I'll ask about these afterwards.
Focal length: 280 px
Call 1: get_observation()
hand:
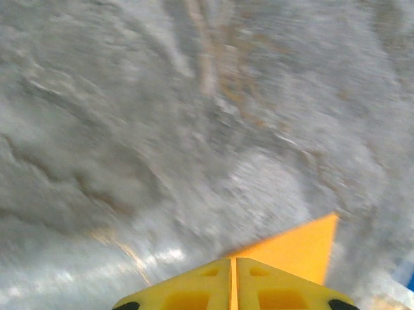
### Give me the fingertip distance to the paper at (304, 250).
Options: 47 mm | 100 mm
100 mm

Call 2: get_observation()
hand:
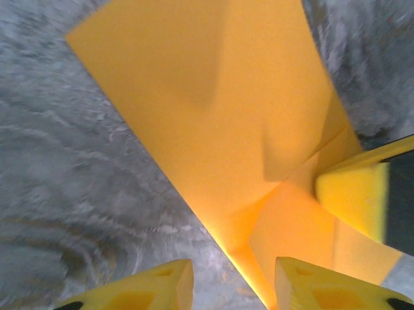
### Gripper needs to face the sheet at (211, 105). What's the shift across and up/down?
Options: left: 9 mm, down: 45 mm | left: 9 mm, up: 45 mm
left: 9 mm, up: 45 mm

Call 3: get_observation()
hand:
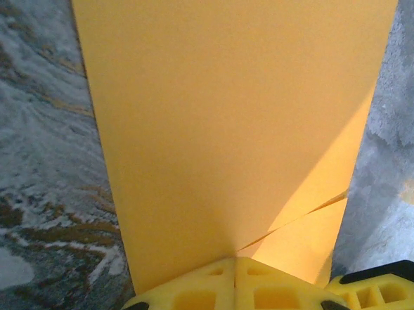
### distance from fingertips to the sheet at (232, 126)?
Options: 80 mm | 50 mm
50 mm

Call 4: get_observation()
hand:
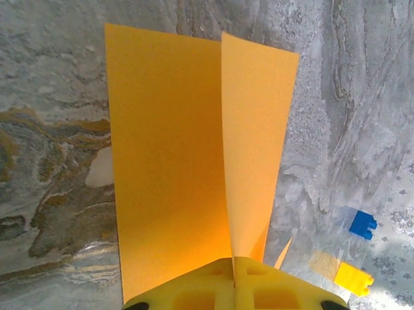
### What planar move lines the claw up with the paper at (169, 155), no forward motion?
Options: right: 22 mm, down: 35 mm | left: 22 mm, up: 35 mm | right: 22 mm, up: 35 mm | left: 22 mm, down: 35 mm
left: 22 mm, up: 35 mm

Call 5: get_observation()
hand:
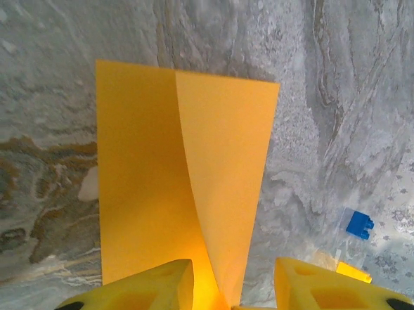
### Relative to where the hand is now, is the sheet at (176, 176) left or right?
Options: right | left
left

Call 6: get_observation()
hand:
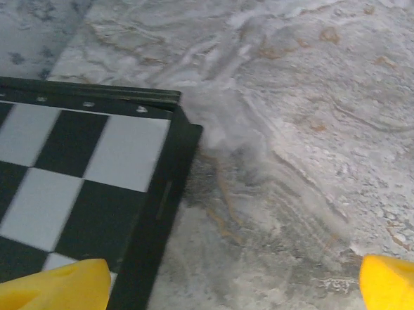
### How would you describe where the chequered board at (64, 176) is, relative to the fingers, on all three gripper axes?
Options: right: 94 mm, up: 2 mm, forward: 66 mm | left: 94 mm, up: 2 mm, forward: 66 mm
left: 94 mm, up: 2 mm, forward: 66 mm

